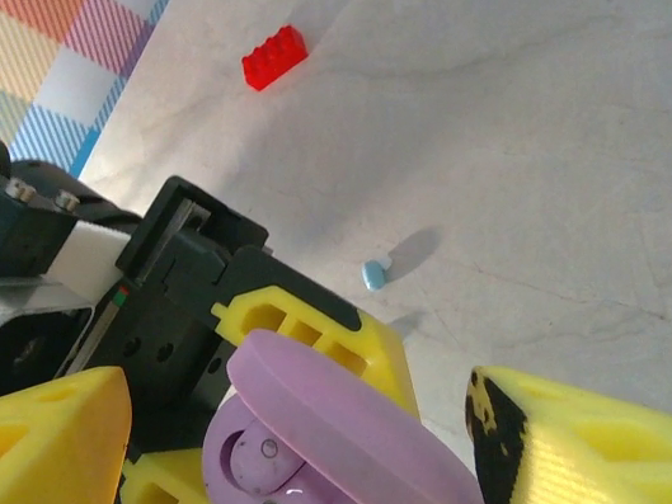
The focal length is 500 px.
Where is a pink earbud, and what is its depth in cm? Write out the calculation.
Location: (262, 462)
Edges: (236, 441), (283, 484)
Size in the image = √((283 - 236)² + (484 - 441)²) = 64 px
Real size ≈ 1.5 cm
Depth = focal length · real size / size in the image = 500 · 1.5 / 64 = 11.7 cm
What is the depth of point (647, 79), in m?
0.292
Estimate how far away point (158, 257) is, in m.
0.145
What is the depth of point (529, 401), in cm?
7.4
